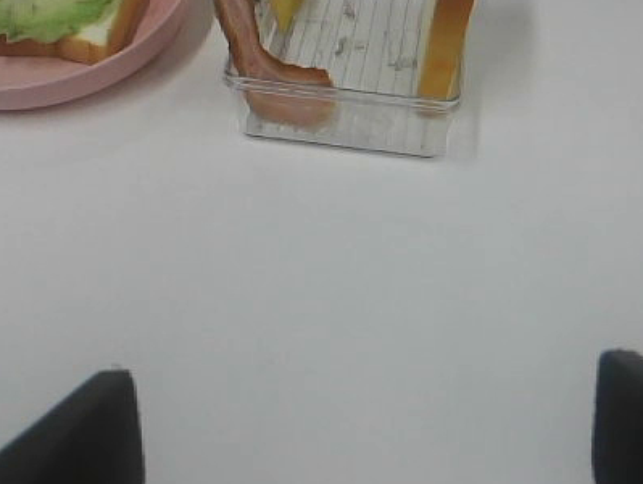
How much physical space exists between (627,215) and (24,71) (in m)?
0.364

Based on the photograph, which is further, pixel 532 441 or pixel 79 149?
pixel 79 149

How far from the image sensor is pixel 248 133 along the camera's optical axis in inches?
18.49

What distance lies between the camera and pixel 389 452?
1.176 feet

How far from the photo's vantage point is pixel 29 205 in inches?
17.43

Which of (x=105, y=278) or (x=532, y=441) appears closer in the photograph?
(x=532, y=441)

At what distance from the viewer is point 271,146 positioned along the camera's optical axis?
46.8 cm

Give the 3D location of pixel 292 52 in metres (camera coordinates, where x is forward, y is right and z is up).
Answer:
(0.519, -0.019, 0.123)

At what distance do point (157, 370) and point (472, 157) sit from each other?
212mm

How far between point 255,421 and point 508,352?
0.124m

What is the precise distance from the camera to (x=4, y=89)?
1.497 ft

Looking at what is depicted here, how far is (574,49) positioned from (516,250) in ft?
0.573

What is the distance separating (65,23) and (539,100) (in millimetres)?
294

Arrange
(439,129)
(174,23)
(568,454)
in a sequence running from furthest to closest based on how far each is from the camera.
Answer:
1. (174,23)
2. (439,129)
3. (568,454)

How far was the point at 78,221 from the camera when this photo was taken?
43.6 cm

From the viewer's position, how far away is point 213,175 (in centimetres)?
45.5

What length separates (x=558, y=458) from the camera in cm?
35.6

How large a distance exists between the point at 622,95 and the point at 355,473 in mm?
292

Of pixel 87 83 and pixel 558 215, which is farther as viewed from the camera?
pixel 87 83

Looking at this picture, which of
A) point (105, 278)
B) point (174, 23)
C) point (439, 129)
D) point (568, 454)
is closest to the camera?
point (568, 454)

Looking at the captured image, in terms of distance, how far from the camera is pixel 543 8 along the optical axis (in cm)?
54.4

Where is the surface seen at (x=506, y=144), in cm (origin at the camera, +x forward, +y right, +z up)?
(46.9, 10.9, 5.8)

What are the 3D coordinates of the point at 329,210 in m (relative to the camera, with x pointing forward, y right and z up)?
(0.439, 0.004, 0.017)
